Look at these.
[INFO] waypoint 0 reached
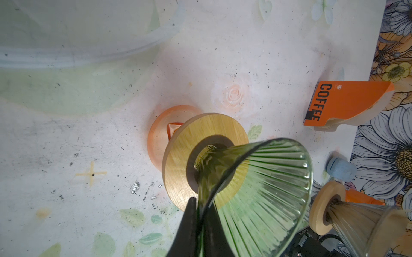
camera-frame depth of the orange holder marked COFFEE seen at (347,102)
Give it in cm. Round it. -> 31
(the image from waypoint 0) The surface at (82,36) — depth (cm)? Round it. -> 16
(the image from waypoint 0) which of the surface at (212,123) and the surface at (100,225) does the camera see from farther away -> surface at (100,225)
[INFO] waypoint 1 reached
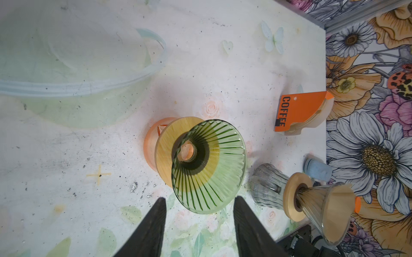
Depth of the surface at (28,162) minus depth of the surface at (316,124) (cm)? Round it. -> -20
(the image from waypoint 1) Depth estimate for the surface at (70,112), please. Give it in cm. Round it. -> 22
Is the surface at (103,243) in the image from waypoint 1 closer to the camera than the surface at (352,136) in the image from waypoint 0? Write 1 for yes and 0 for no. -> 1
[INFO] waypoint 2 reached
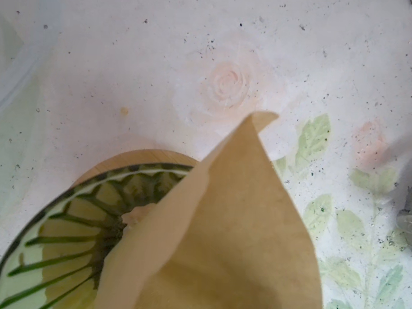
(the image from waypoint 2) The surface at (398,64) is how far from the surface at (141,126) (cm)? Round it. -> 26
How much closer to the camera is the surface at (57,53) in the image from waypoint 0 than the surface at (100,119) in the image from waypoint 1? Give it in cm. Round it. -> 8
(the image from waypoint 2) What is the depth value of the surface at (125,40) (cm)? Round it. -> 25
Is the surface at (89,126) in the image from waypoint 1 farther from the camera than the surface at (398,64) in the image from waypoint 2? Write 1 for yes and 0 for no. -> 0
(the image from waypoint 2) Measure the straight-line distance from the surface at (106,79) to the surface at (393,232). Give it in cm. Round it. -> 30
